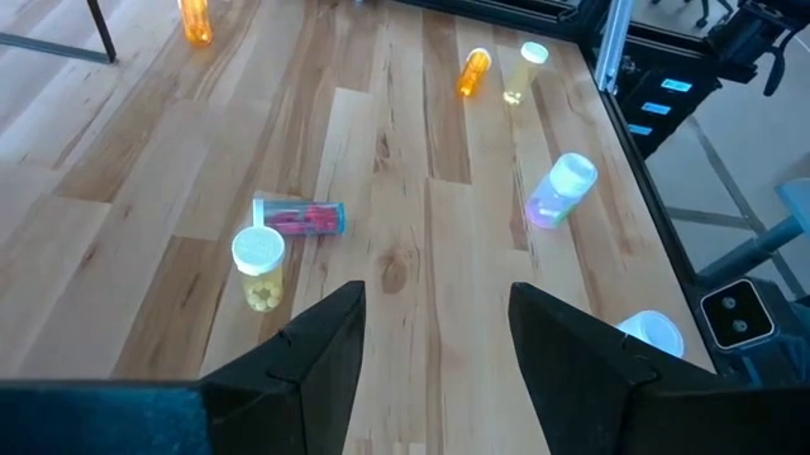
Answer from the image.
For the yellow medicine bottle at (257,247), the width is 2.2 centimeters.
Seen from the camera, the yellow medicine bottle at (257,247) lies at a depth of 21.8 centimeters.
